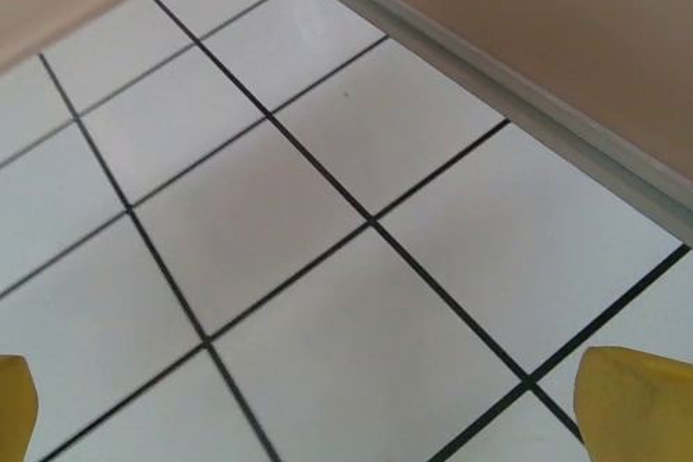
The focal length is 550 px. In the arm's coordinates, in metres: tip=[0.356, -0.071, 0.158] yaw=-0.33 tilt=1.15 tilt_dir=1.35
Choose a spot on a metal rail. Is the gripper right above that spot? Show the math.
Metal rail: at (484, 77)
Going straight down, the gripper lands: below the image
Offset right in the image ≈ 0.081 m
Offset up in the image ≈ 0.226 m
Image right, in the arm's axes = (cos(yaw), sin(yaw)) = (cos(-0.33), sin(-0.33)) = (0.946, -0.324)
Image up, in the arm's axes = (-sin(yaw), cos(yaw)) = (0.324, 0.946)
Move = offset right * image right + offset up * image up = 0.081 * (0.946, -0.324) + 0.226 * (0.324, 0.946) = (0.150, 0.188) m
Target = tip + move = (0.356, -0.071) + (0.150, 0.188) = (0.506, 0.117) m
Distance to move = sqrt(0.150^2 + 0.188^2) = 0.241 m
Lined up (within 0.02 m)? 0.241 >= 0.02, so no
